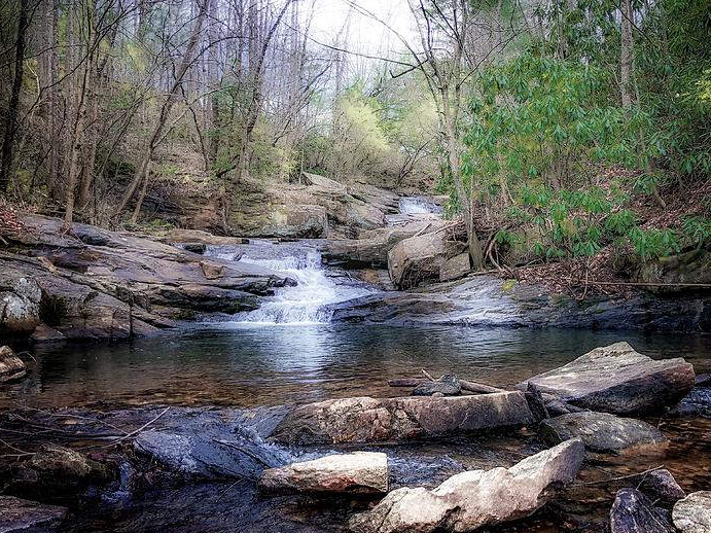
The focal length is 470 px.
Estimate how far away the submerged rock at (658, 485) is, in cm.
262.7
